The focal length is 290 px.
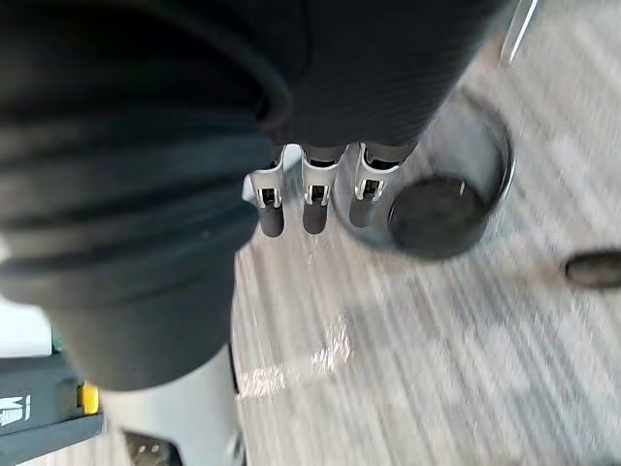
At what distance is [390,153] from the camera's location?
9.9cm

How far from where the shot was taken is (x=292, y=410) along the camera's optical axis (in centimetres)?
69.3

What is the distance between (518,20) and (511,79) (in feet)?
0.336

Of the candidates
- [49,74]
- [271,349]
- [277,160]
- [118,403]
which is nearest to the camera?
[49,74]

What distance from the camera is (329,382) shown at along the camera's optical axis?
0.651m

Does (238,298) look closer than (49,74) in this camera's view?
No

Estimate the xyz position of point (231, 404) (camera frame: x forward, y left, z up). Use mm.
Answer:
(71, 17, -38)

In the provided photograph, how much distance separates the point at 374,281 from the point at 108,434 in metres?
1.188

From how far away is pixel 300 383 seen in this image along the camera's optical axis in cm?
69.0

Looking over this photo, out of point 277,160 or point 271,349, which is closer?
point 277,160

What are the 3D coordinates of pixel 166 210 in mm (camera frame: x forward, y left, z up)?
(49, 23, 6)

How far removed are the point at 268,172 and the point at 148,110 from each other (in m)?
0.081

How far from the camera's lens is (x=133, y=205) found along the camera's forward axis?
0.152 ft

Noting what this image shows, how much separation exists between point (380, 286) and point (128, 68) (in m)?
0.614

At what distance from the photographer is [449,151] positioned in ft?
1.851

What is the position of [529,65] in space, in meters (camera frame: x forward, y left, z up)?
(0.517, -0.405, 0.322)

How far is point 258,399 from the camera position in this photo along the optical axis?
751 mm

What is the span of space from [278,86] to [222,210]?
2.5 cm

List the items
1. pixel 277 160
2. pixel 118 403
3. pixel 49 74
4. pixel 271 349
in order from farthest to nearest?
pixel 271 349 → pixel 277 160 → pixel 118 403 → pixel 49 74

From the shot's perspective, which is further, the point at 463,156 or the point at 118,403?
the point at 463,156

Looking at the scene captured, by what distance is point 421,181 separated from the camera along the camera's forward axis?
57.3cm

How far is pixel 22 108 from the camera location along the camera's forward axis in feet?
0.124
